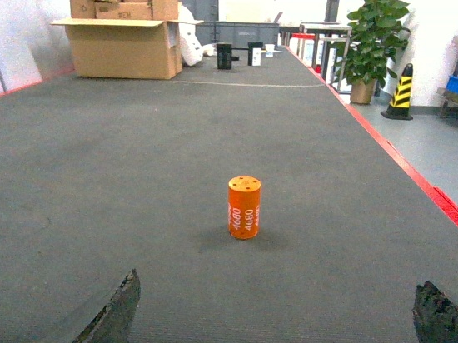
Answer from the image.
Quick question, how long is the orange cap?
about 9.1 centimetres
i wonder if the orange cap is wider than 2.5 centimetres
yes
Checking: how far is the red edge strip seen at [453, 211] from my camera right now?
about 57.6 centimetres
In three-dimensional space, how far apart are the orange cap seen at [244, 187] and the red edge strip seen at [453, 211]?
about 39.1 centimetres
